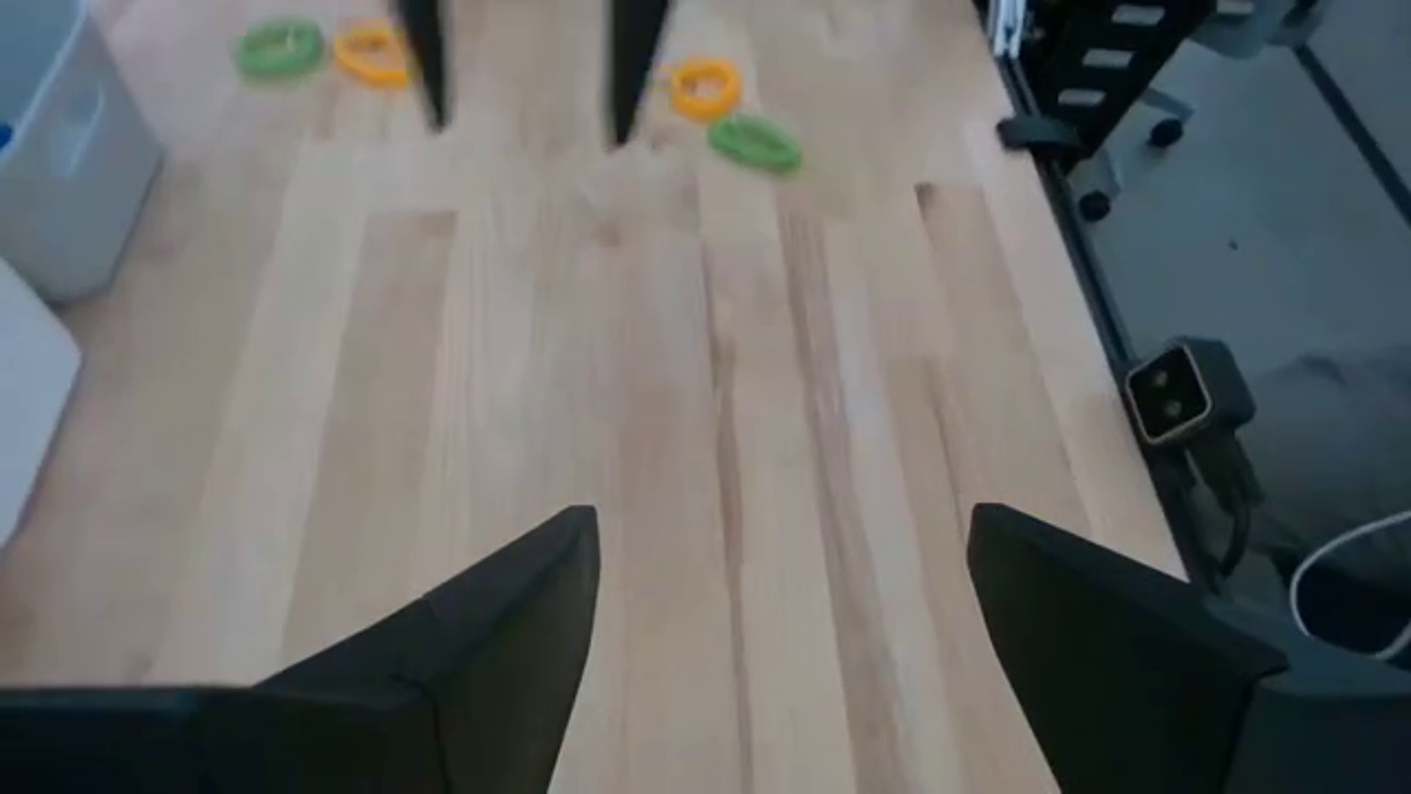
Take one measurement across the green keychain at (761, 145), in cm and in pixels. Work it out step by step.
True size ≈ 6.0 cm
Endpoints: (717, 123), (800, 165)
Apparent size = sqrt((800 - 717)^2 + (165 - 123)^2) = 93 px
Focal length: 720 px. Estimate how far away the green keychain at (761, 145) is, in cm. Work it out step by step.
Depth = focal length * true size / apparent size = 720 * 6.0 / 93 = 46.5 cm
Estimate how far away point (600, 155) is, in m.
0.44
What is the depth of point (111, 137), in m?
0.35
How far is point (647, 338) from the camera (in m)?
0.38
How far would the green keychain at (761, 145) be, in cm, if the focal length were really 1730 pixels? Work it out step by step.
Depth = focal length * true size / apparent size = 1730 * 6.0 / 93 = 111.6 cm
